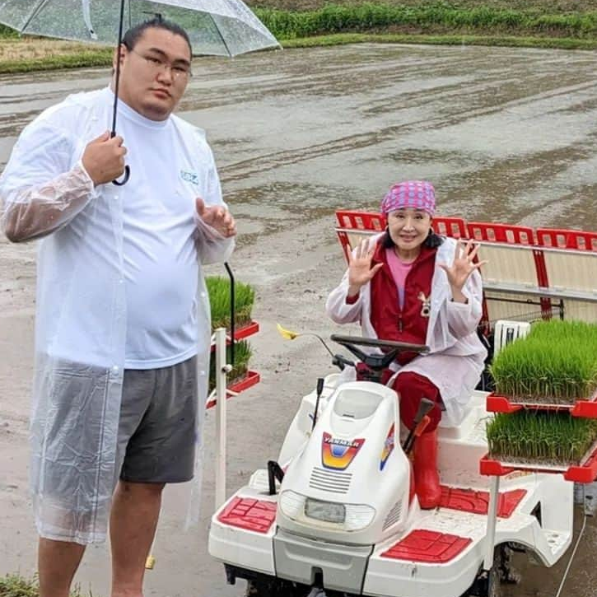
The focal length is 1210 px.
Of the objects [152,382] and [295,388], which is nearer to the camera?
[152,382]

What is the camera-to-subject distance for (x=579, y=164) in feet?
51.3

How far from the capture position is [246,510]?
4386 millimetres

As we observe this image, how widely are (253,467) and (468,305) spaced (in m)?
2.00

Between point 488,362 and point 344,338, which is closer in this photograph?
point 344,338

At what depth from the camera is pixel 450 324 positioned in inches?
182

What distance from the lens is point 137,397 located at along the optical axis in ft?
11.3

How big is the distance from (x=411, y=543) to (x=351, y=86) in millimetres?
22064

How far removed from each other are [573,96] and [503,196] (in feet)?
37.8

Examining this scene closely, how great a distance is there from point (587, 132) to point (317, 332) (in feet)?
38.5

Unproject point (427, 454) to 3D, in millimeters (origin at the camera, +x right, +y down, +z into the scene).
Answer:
(496, 601, 4639)

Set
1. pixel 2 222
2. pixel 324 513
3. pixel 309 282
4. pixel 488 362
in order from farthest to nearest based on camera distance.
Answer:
1. pixel 309 282
2. pixel 488 362
3. pixel 324 513
4. pixel 2 222

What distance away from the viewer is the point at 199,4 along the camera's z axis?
3701 millimetres

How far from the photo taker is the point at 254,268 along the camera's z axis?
33.3ft

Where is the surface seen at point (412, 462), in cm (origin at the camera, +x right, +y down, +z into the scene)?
(44, 63, 463)

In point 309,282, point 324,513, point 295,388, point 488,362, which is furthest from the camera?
point 309,282

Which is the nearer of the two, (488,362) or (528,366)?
(528,366)

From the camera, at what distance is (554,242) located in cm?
600

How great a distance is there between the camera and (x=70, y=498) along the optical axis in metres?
3.40

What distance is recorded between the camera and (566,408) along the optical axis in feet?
14.5

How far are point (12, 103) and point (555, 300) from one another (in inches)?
676

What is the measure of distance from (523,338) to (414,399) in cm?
63

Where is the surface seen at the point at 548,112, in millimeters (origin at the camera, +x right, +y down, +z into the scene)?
(4385, -3270, 21309)
